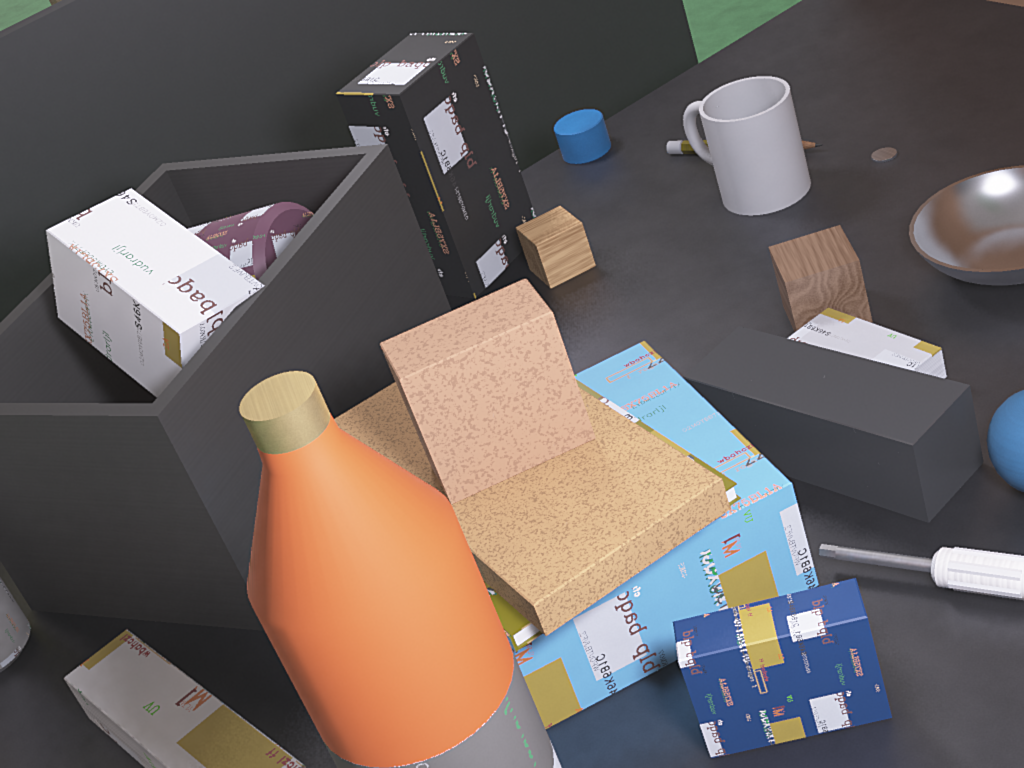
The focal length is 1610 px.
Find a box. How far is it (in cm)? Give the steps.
Position in the image: (446, 153)
Opposite edges: (397, 44), (490, 282)
Apparent size = √((490 - 397)² + (282 - 44)²) = 256 px
True size ≈ 19.5 cm
Distance = focal length · true size / apparent size = 1610 · 19.5 / 256 = 122.6 cm
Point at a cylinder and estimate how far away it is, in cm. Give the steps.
Position in the image: (582, 136)
Opposite edges: (559, 144), (606, 129)
Apparent size = √((606 - 559)² + (144 - 129)²) = 49 px
True size ≈ 4.2 cm
Distance = focal length · true size / apparent size = 1610 · 4.2 / 49 = 138.0 cm
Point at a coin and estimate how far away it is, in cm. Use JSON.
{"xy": [884, 155], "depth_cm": 123.2}
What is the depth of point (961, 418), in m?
0.89
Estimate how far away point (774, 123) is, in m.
1.18
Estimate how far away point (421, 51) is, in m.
1.21
